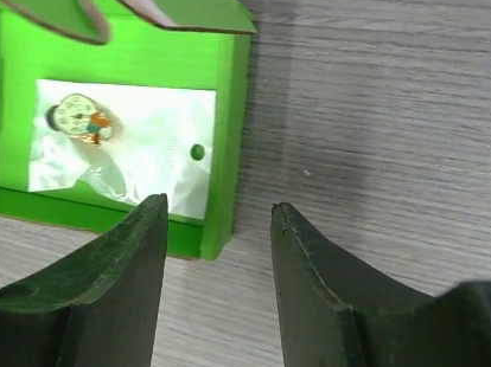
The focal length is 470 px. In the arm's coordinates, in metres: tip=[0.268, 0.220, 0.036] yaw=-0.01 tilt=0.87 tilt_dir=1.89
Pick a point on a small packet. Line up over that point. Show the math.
Small packet: at (138, 142)
Spot straight below the gripper: (220, 209)
Offset right in the image ~ -0.035 m
Offset up in the image ~ 0.021 m
Image right, in the arm's axes = (cos(yaw), sin(yaw)) = (cos(-0.01), sin(-0.01)) = (1.000, -0.010)
Image up, in the arm's axes = (-sin(yaw), cos(yaw)) = (0.010, 1.000)
Move = offset right * image right + offset up * image up = -0.035 * (1.000, -0.010) + 0.021 * (0.010, 1.000) = (-0.035, 0.021) m
Target = tip + move = (0.268, 0.220) + (-0.035, 0.021) = (0.233, 0.241) m
Length of the move = sqrt((-0.035)**2 + 0.021**2) = 0.041 m
Lined up before the move (within 0.02 m)? 0.041 >= 0.02, so no
